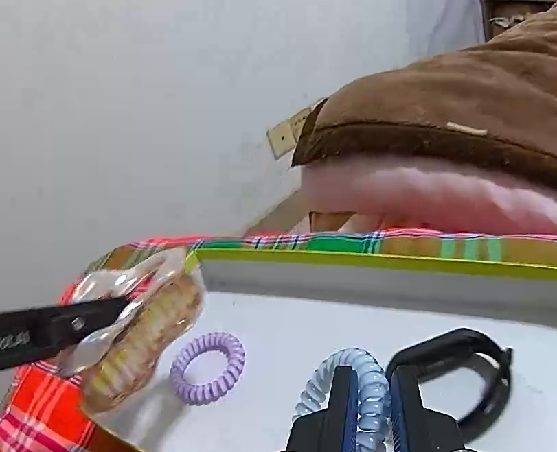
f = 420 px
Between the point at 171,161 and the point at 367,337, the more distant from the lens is the point at 171,161.
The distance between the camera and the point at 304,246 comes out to 32.7 cm.
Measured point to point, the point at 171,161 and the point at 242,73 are 30.4 cm apart.
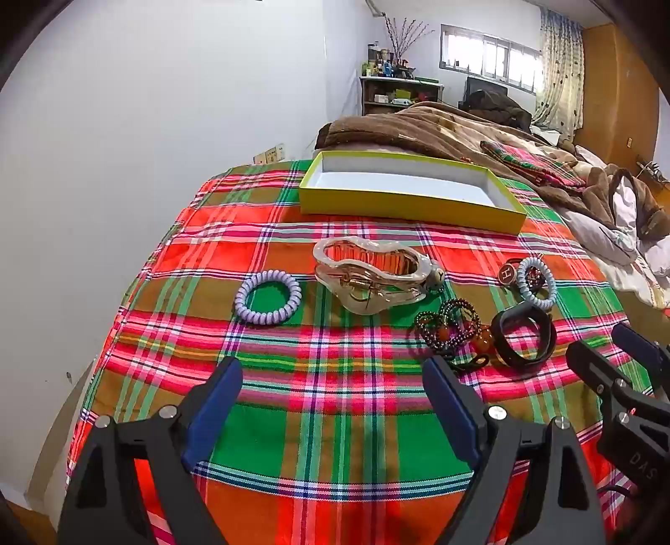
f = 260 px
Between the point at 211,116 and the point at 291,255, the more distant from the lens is the point at 211,116.
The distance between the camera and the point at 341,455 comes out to 12.2 cm.
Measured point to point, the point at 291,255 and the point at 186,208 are 22.5 cm apart.
